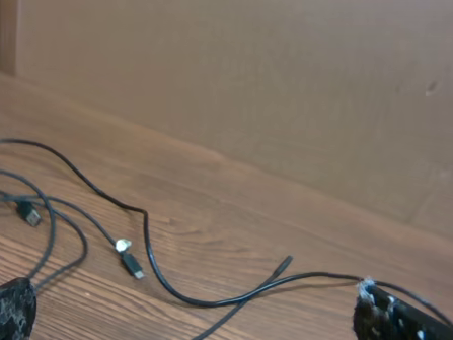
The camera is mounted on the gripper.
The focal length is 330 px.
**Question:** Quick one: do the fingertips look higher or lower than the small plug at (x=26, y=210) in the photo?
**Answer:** lower

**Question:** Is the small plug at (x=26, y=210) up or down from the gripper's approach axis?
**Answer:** down

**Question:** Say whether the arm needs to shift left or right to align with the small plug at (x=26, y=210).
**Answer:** left

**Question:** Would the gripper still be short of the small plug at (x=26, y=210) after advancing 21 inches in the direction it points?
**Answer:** no

